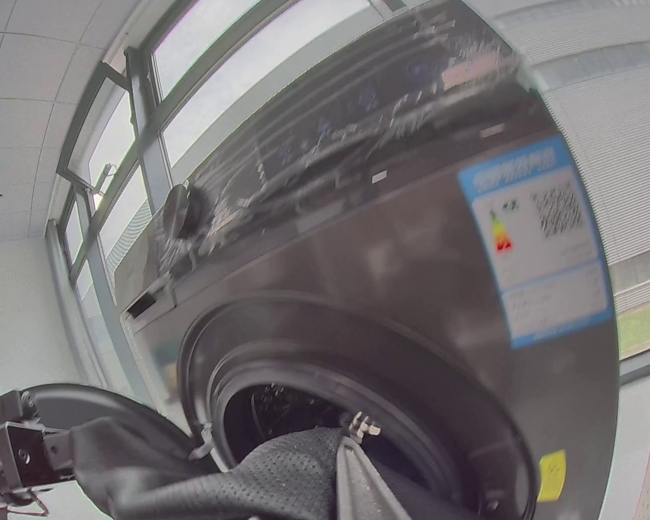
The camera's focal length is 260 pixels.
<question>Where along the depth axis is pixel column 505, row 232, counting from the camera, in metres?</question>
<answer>0.128 metres</answer>
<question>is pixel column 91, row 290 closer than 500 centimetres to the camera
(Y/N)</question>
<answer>Y</answer>
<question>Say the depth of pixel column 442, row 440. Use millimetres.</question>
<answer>163 millimetres</answer>
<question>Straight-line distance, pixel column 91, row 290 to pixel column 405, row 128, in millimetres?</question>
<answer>3393 millimetres</answer>
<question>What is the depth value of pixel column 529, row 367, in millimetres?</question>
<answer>127 millimetres</answer>
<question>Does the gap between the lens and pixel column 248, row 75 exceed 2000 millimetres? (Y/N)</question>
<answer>N</answer>
